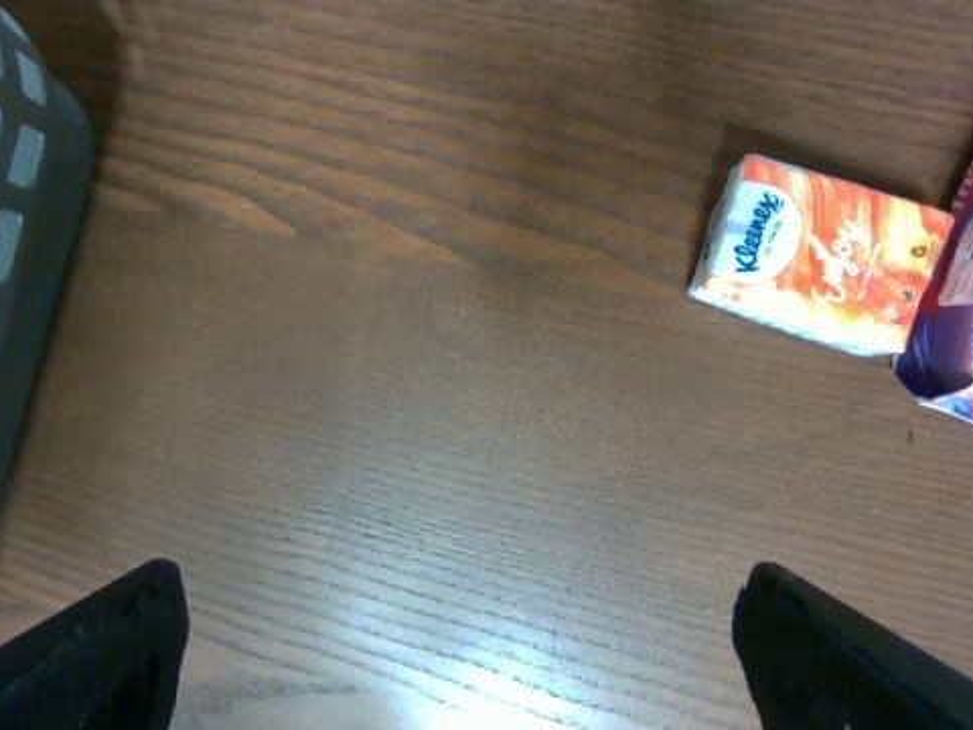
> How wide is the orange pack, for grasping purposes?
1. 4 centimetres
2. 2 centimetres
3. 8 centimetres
3.
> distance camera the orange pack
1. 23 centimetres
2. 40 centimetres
1.
